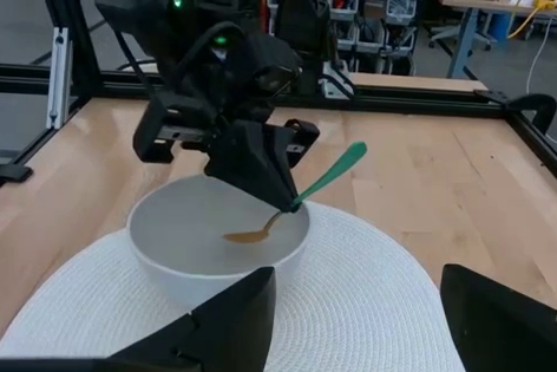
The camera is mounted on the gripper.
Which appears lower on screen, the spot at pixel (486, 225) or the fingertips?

the fingertips

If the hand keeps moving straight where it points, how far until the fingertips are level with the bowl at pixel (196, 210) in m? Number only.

0.236

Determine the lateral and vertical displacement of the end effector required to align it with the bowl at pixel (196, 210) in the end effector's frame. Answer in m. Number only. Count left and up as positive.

[0.126, -0.065]

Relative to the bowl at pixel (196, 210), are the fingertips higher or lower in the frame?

lower

